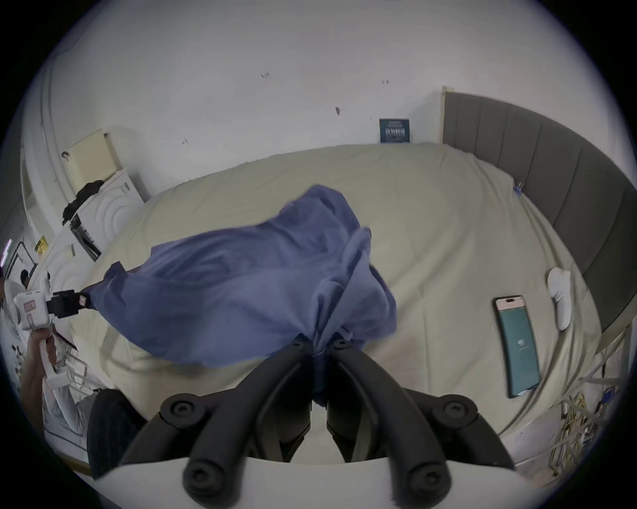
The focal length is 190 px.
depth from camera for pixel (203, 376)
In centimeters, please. 20.7 centimeters
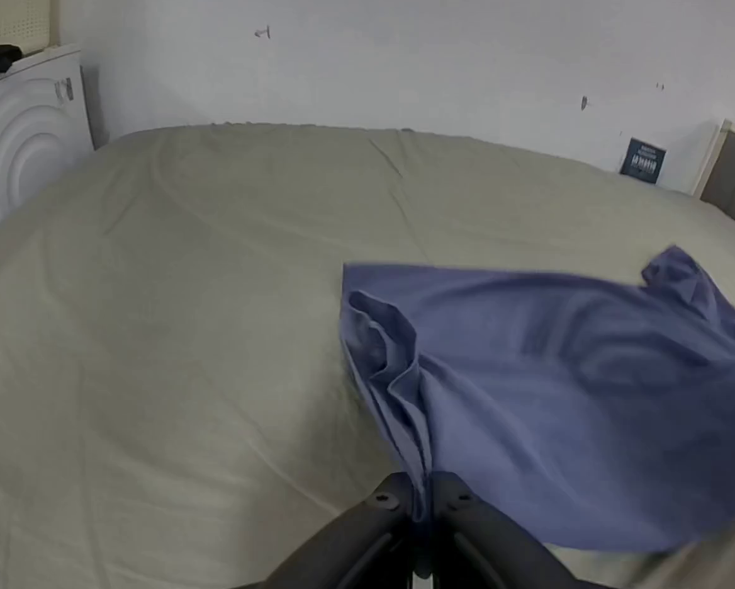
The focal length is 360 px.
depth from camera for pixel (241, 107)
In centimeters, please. 97.2 centimeters
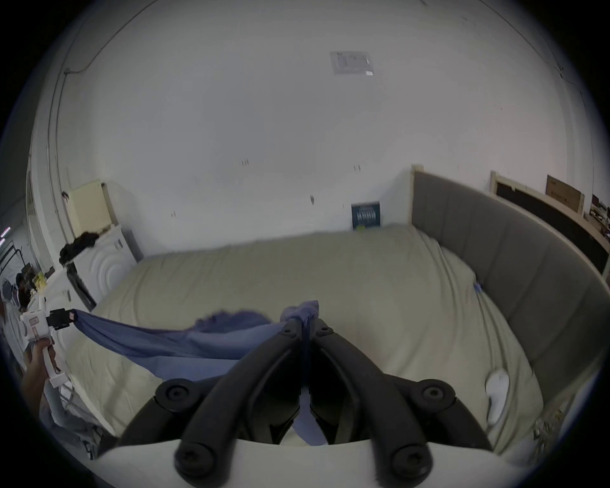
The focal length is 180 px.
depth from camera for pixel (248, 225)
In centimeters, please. 110.1 centimeters
